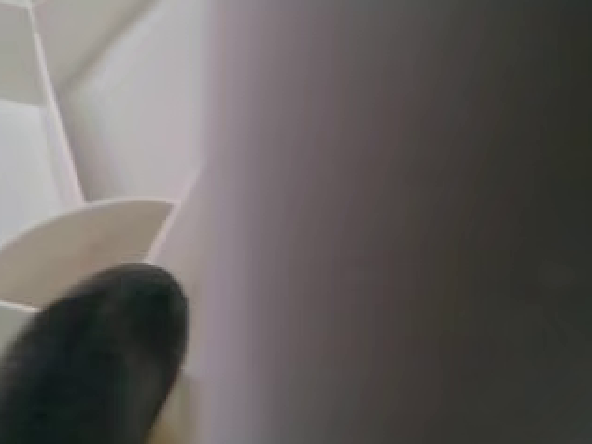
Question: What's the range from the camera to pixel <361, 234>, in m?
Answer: 0.06 metres

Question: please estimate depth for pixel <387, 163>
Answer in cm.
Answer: 6 centimetres

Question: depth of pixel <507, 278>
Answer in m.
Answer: 0.05 metres

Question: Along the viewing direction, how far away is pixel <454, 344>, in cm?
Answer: 6 centimetres

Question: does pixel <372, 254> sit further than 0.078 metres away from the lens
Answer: no

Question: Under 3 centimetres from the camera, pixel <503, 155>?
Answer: no

